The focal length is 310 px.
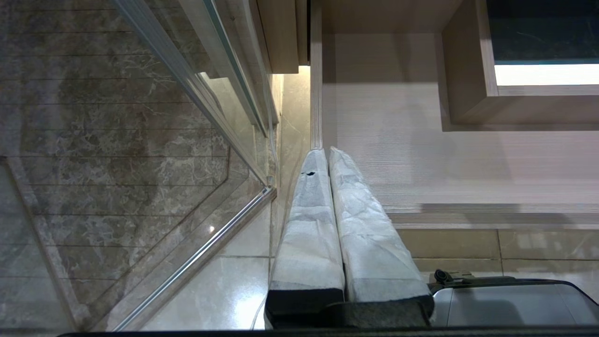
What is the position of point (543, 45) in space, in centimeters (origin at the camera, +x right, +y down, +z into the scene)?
(50.5, -26.6, 63.0)

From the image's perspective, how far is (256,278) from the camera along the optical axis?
75.8 cm

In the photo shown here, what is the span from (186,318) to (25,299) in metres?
0.413

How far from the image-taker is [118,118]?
33.61 inches

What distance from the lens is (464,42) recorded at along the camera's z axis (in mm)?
513

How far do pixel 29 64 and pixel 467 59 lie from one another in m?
1.155

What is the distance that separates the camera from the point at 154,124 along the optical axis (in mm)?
846

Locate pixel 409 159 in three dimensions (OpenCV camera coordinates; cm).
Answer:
(20.0, -2.6, 55.5)

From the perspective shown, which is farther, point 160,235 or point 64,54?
point 64,54

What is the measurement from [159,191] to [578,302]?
890 millimetres

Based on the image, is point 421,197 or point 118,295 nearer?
point 421,197

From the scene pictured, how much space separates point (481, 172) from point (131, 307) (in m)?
0.821

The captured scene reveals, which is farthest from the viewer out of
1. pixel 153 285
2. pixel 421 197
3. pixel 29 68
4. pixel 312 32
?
pixel 29 68

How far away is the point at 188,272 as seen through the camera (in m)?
0.736

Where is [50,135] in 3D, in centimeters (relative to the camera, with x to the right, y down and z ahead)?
(-68.9, -10.7, 84.8)

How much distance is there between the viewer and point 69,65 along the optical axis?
35.40 inches

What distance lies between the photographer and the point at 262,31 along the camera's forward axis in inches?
20.76

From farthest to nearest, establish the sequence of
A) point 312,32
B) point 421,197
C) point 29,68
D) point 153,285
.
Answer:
point 29,68
point 153,285
point 421,197
point 312,32

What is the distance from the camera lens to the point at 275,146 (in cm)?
82.3

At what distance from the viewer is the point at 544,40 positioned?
2.076ft

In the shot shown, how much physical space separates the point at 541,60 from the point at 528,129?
0.576 feet

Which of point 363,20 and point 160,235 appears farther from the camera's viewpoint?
point 160,235

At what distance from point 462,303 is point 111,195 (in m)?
0.833
